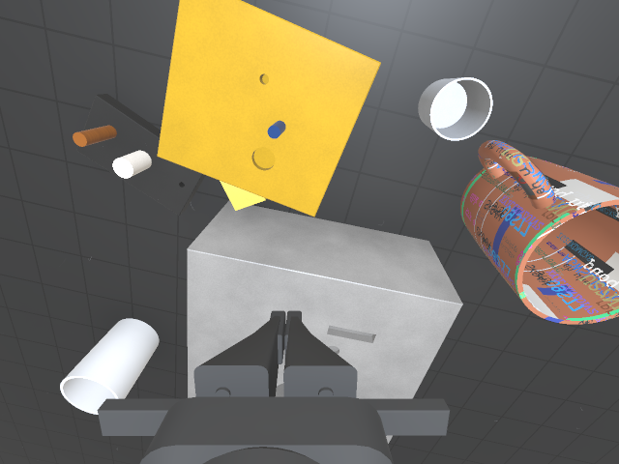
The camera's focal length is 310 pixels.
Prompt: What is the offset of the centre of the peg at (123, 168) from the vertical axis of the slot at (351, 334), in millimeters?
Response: 177 mm.

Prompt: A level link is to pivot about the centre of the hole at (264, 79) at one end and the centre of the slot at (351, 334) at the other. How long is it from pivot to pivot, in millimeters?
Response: 151 mm.

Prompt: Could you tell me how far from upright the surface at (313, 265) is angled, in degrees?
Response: 0 degrees.

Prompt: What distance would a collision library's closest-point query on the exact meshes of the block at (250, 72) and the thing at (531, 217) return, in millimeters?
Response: 74 mm.

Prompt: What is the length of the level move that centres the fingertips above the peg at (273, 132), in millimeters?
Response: 98 mm.

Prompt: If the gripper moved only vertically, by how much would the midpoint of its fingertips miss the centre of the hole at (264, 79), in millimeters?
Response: 118 mm.

